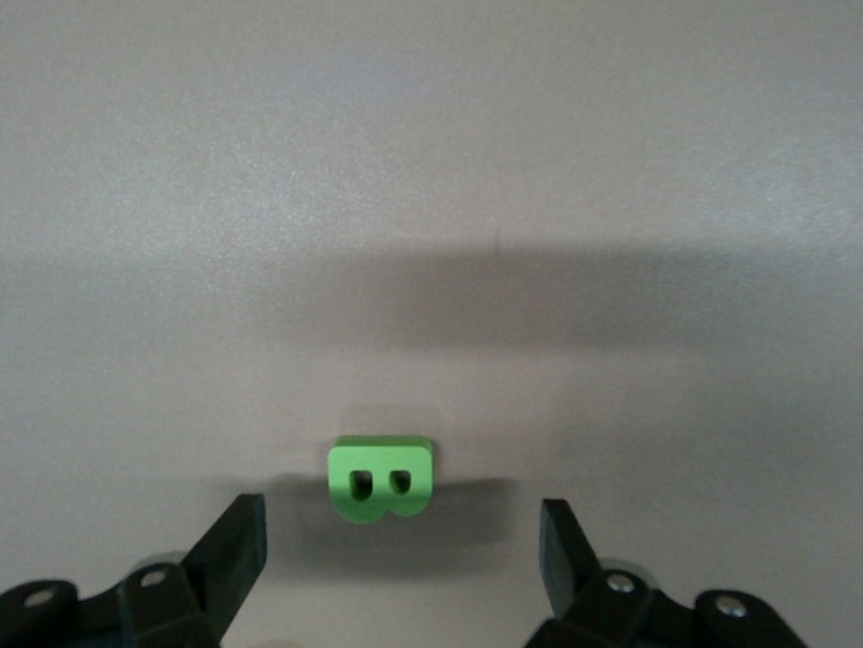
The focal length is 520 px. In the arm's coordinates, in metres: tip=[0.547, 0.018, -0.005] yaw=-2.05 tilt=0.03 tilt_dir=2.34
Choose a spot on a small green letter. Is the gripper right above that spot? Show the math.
Small green letter: at (379, 473)
Going straight down, the gripper lands at: (403, 523)
Gap right in the picture ≈ -0.006 m
Gap up in the picture ≈ 0.020 m
Picture right, in the arm's axes = (cos(yaw), sin(yaw)) = (cos(-2.05), sin(-2.05)) = (-0.461, -0.887)
Picture up, in the arm's axes = (-sin(yaw), cos(yaw)) = (0.887, -0.461)
Move = gap right × picture right + gap up × picture up = -0.006 × (-0.461, -0.887) + 0.020 × (0.887, -0.461) = (0.021, -0.004) m
Target = tip + move = (0.547, 0.018) + (0.021, -0.004) = (0.568, 0.014) m
Distance to move = √(0.021² + (-0.004)²) = 0.021 m
Lined up (within 0.02 m)? 0.021 ≥ 0.02, so no
